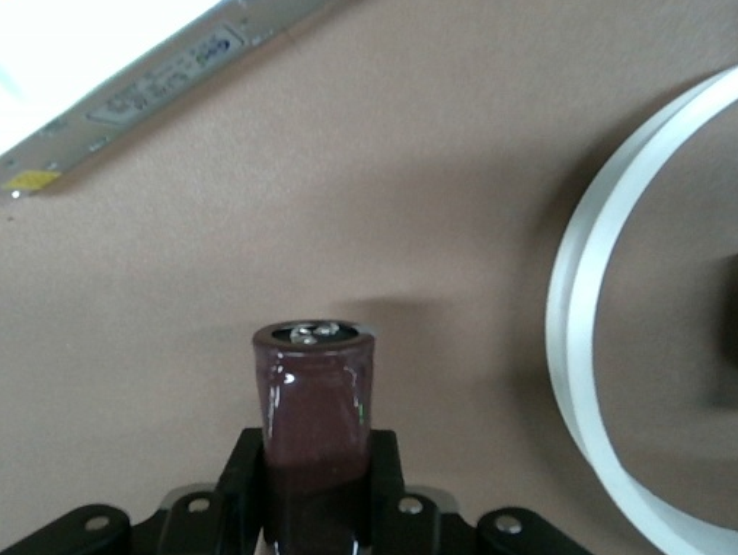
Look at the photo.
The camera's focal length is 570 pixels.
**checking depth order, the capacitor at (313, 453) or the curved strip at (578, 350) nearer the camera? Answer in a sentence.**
The capacitor is nearer.

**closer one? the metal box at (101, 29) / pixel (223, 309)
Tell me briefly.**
Should be the metal box at (101, 29).

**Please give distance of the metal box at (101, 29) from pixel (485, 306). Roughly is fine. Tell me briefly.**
approx 14 cm

